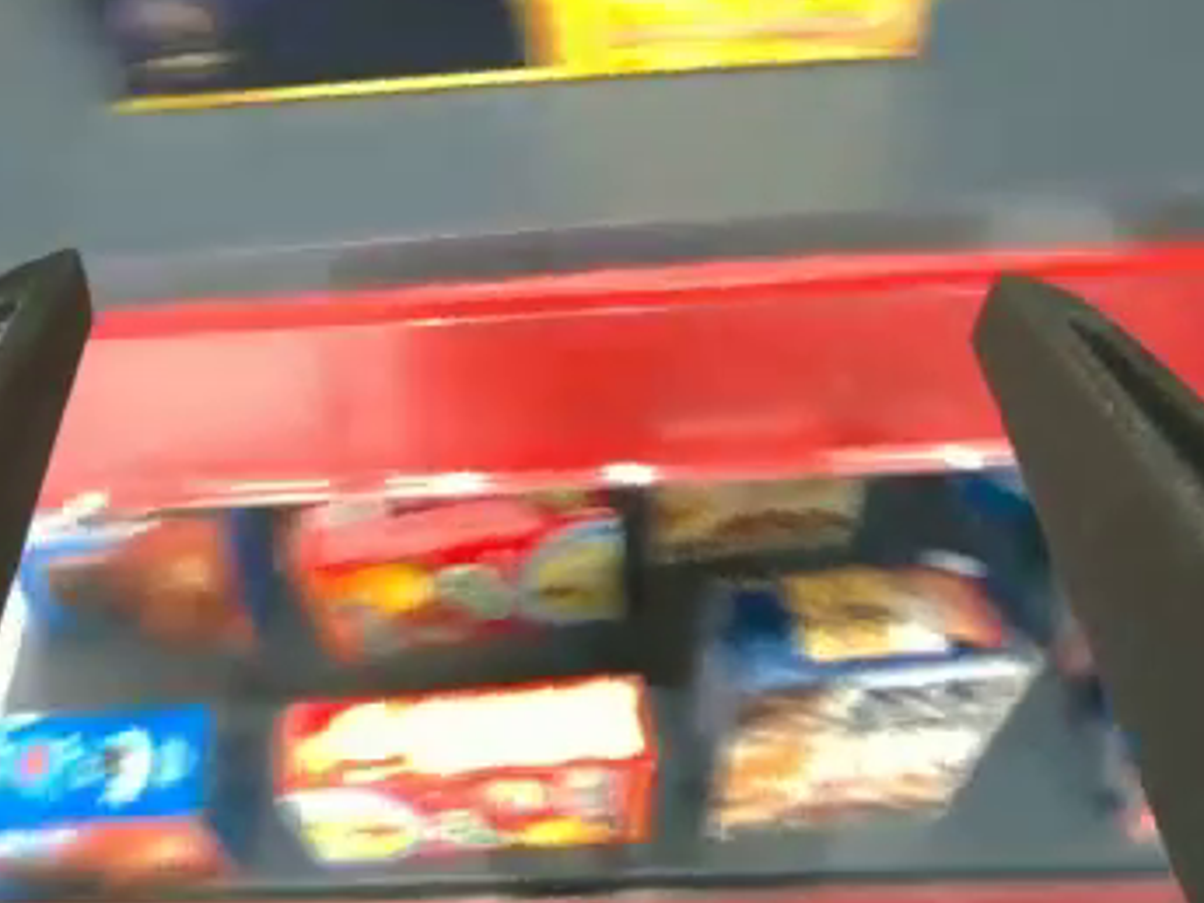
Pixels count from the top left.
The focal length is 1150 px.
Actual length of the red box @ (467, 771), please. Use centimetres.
14.9 centimeters
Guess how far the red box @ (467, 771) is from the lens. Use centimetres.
45.2 centimeters
